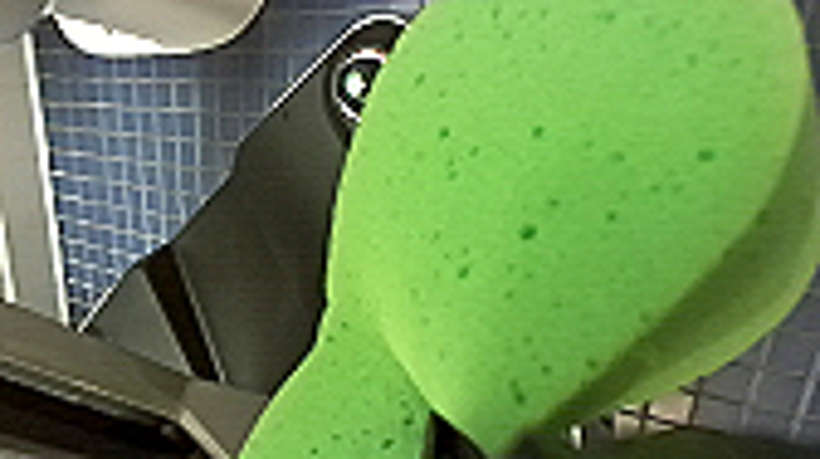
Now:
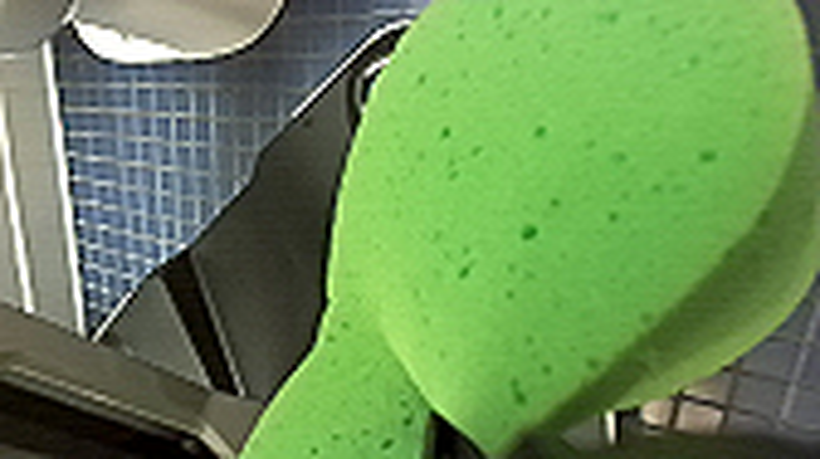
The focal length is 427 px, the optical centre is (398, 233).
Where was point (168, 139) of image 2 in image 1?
[151, 134]
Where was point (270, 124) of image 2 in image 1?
[253, 119]
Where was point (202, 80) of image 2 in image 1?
[183, 75]
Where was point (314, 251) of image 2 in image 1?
[293, 242]
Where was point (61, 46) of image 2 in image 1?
[41, 41]
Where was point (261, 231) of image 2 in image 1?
[241, 224]
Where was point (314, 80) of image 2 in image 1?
[293, 75]
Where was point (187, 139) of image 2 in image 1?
[172, 134]
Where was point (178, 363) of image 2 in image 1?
[156, 350]
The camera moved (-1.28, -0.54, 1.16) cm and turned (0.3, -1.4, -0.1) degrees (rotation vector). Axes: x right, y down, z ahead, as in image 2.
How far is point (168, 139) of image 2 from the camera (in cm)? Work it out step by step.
In image 1: (151, 134)
Lens distortion: small
Without the rotation = (151, 134) rotated by (-0.3, 1.4, 0.1) degrees = (165, 137)
Shift in x = 165 − 168 = -3 px, too small to triangulate
Estimated depth ≈ 81.7 cm
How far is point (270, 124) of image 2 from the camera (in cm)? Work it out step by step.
In image 1: (253, 119)
Lens distortion: small
Without the rotation = (253, 119) rotated by (-0.3, 1.4, 0.1) degrees = (265, 122)
Shift in x = 265 − 270 = -5 px, too small to triangulate
Estimated depth ≈ 70.3 cm
